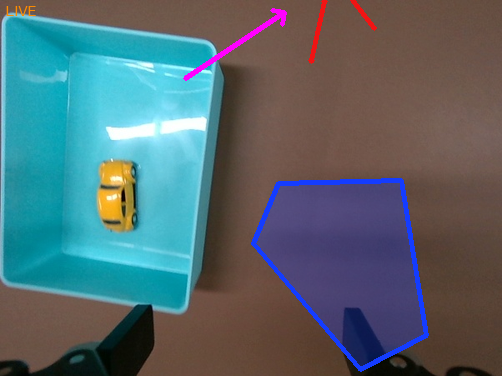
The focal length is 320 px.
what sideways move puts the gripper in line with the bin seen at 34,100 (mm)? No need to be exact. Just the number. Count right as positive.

-295

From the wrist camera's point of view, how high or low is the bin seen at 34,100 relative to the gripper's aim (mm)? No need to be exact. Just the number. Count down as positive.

-174

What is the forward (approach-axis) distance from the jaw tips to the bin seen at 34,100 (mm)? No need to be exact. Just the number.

267

